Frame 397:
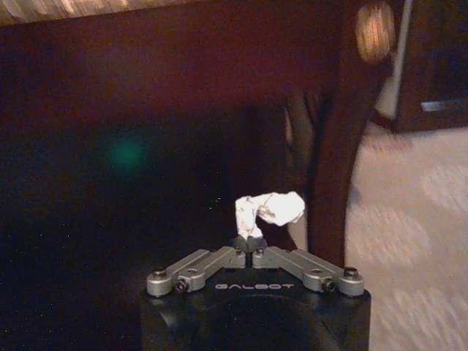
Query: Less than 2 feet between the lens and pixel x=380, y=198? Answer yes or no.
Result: no
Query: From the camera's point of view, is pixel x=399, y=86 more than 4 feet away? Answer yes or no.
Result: yes
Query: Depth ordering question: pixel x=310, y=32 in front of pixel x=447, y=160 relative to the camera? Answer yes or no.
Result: yes
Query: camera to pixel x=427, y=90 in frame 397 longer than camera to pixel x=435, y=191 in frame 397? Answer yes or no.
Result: yes
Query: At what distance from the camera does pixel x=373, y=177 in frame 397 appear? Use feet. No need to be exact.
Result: roughly 4 feet
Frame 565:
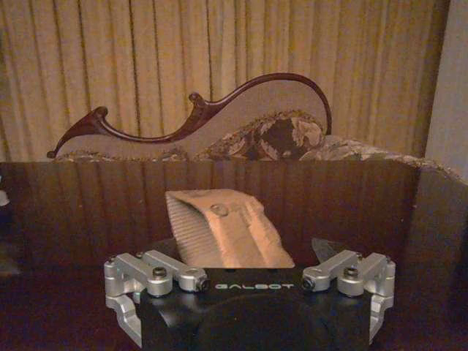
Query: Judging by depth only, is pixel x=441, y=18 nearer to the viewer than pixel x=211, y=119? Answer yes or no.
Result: no
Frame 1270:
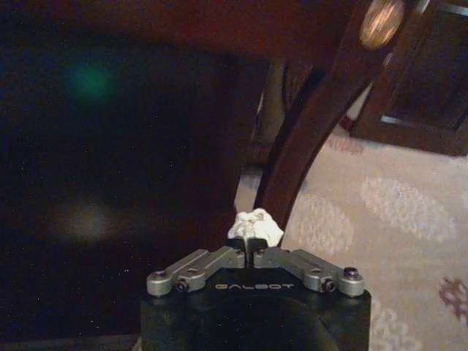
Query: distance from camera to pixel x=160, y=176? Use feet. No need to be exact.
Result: roughly 3 feet
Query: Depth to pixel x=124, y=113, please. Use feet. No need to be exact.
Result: roughly 2 feet
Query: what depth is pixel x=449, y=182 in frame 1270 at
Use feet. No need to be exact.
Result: roughly 5 feet
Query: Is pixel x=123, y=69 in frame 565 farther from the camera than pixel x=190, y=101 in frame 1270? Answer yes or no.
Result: yes
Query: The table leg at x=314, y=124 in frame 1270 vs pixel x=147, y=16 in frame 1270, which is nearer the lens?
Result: pixel x=147, y=16 in frame 1270
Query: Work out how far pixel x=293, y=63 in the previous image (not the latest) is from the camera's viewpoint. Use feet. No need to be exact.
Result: roughly 7 feet
